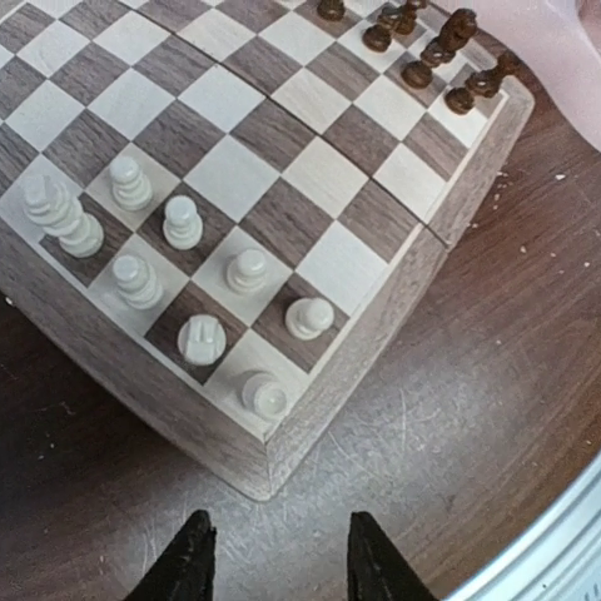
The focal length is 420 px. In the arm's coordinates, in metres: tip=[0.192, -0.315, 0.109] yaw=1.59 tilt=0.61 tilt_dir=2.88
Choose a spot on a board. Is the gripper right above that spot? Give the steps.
Board: at (254, 107)
Where the gripper would land: (248, 471)
Error right in the image ≈ -0.002 m
Error up in the image ≈ 0.159 m
Image right, in the arm's axes = (cos(yaw), sin(yaw)) = (cos(1.59), sin(1.59)) = (-0.019, 1.000)
Image up, in the arm's axes = (-sin(yaw), cos(yaw)) = (-1.000, -0.019)
Move = error right × image right + error up × image up = -0.002 × (-0.019, 1.000) + 0.159 × (-1.000, -0.019) = (-0.159, -0.005) m
New position = tip + move = (0.192, -0.315) + (-0.159, -0.005) = (0.033, -0.320) m
Distance to move = √((-0.159)² + (-0.005)²) = 0.159 m
Lined up (within 0.02 m)? 0.159 ≥ 0.02, so no
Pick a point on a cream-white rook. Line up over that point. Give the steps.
Cream-white rook: at (54, 209)
Where the gripper would land: (248, 471)
Error right in the image ≈ -0.068 m
Error up in the image ≈ 0.086 m
Image right, in the arm's axes = (cos(yaw), sin(yaw)) = (cos(1.59), sin(1.59)) = (-0.019, 1.000)
Image up, in the arm's axes = (-sin(yaw), cos(yaw)) = (-1.000, -0.019)
Move = error right × image right + error up × image up = -0.068 × (-0.019, 1.000) + 0.086 × (-1.000, -0.019) = (-0.085, -0.070) m
New position = tip + move = (0.192, -0.315) + (-0.085, -0.070) = (0.107, -0.385) m
Distance to move = √((-0.085)² + (-0.070)²) = 0.110 m
Lined up already (within 0.02 m)? 0.110 ≥ 0.02, so no
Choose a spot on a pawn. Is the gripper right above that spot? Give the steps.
Pawn: at (309, 316)
Where the gripper would land: (248, 471)
Error right in the image ≈ 0.020 m
Error up in the image ≈ 0.062 m
Image right, in the arm's axes = (cos(yaw), sin(yaw)) = (cos(1.59), sin(1.59)) = (-0.019, 1.000)
Image up, in the arm's axes = (-sin(yaw), cos(yaw)) = (-1.000, -0.019)
Move = error right × image right + error up × image up = 0.020 × (-0.019, 1.000) + 0.062 × (-1.000, -0.019) = (-0.062, 0.019) m
New position = tip + move = (0.192, -0.315) + (-0.062, 0.019) = (0.130, -0.296) m
Distance to move = √((-0.062)² + 0.019²) = 0.065 m
Lined up (within 0.02 m)? 0.065 ≥ 0.02, so no
